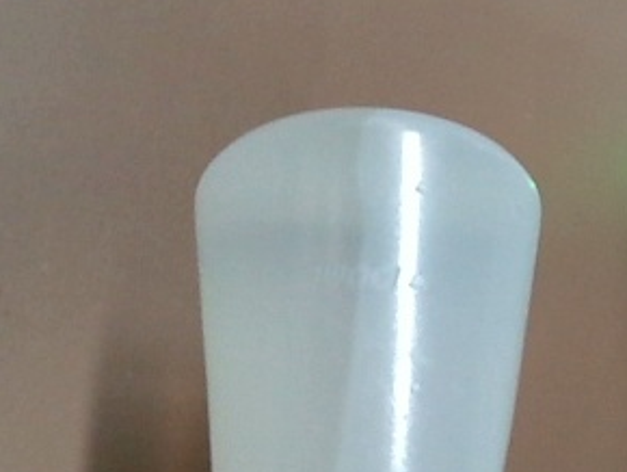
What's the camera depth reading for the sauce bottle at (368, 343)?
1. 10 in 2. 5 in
2
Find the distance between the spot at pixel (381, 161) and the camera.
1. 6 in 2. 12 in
1
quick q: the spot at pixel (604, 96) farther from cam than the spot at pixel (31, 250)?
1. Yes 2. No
1
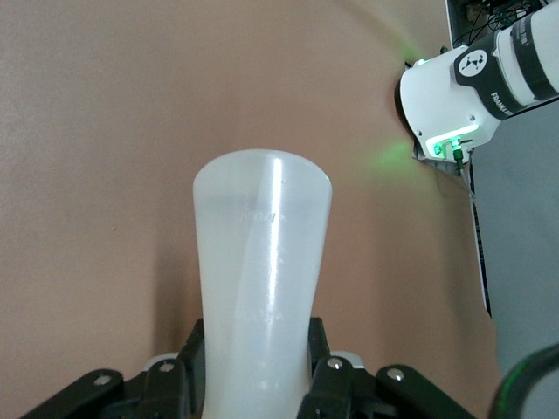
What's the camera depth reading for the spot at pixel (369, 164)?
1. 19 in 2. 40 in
1
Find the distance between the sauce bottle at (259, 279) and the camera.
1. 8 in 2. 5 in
2
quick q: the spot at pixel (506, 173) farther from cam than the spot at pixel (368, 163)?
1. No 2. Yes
2
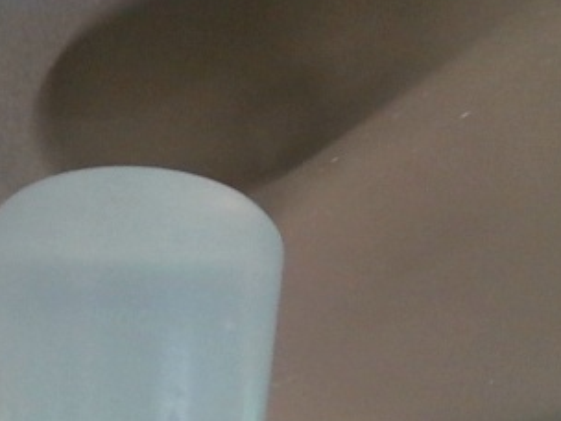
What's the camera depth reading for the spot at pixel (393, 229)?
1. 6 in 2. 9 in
2
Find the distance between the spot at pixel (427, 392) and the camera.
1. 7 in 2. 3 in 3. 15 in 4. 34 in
3
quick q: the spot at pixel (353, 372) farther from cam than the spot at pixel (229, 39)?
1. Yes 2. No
1
